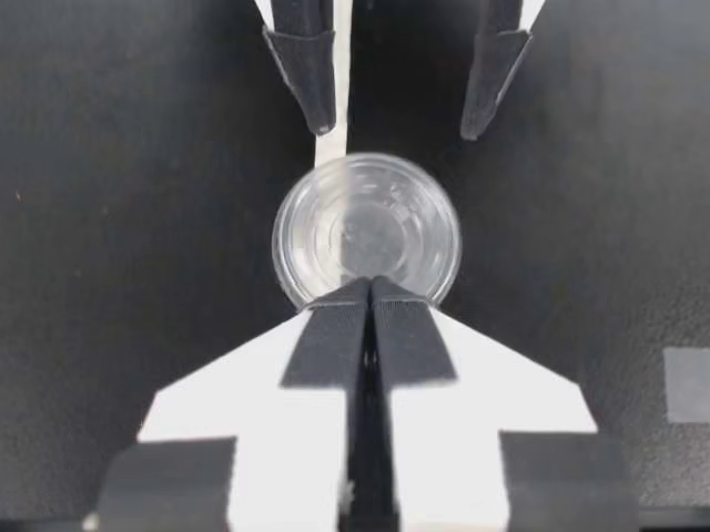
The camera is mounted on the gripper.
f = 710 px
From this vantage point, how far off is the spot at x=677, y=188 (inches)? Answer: around 8.2in
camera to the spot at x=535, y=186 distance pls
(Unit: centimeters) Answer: around 20.6cm
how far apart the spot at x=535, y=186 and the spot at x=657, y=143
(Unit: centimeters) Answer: around 4.0cm
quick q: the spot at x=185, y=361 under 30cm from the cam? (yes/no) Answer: yes
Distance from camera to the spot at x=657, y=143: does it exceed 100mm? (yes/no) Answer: yes
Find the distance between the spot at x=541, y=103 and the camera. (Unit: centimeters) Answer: around 21.1cm
